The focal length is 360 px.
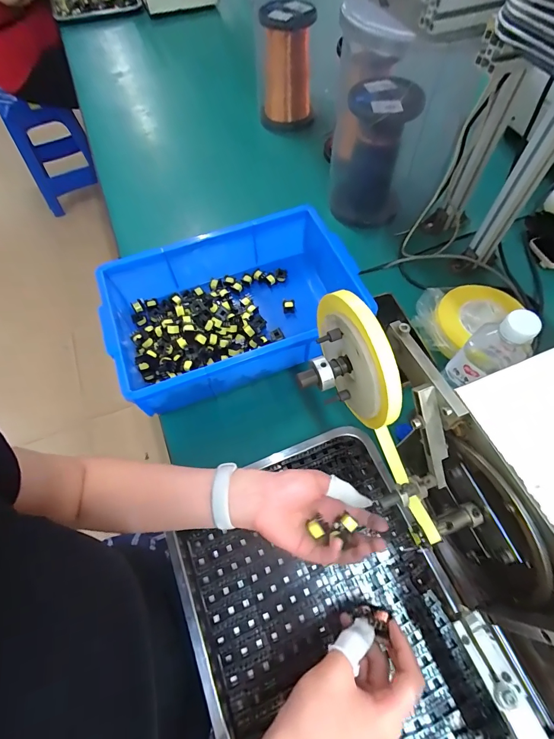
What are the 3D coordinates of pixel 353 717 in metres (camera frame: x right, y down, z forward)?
(0.059, 0.267, 0.275)

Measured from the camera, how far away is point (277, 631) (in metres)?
0.40

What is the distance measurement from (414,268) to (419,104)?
0.25m

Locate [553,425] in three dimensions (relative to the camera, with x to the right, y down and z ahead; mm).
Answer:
(209, 43, 271)

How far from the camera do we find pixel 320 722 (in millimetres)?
276

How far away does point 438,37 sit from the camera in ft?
1.35

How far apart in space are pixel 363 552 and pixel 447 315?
0.39m

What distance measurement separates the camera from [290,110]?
81.9 centimetres

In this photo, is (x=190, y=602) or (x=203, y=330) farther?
(x=203, y=330)

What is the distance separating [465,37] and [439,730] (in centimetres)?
76.1

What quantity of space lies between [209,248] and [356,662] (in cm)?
56.9

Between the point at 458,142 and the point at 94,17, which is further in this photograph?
the point at 94,17

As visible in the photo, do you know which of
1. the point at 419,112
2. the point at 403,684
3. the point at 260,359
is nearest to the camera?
the point at 403,684

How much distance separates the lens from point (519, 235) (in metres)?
0.67

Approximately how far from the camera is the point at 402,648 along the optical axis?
313 mm

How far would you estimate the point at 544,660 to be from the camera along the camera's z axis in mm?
308

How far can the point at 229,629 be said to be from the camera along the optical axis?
1.323 feet

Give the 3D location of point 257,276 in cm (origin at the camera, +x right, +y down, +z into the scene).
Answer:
(-3.4, -16.6, 63.9)

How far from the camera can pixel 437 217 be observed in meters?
0.67

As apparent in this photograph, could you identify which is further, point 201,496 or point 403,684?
point 201,496

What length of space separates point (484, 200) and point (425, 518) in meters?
0.62

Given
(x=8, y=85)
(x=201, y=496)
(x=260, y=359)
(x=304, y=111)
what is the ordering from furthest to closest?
(x=8, y=85), (x=304, y=111), (x=260, y=359), (x=201, y=496)

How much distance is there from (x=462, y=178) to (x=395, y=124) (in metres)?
0.15
